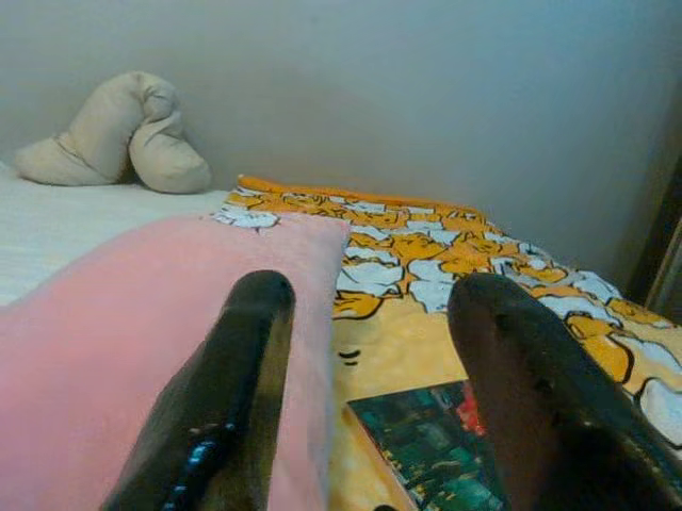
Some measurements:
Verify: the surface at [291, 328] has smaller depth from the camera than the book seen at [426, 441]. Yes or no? yes
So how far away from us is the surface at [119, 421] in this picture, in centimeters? around 18.7cm
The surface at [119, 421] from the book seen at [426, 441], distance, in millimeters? around 243mm
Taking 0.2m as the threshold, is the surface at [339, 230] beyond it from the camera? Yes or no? yes
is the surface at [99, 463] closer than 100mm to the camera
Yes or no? no
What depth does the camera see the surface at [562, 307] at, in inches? around 27.6in
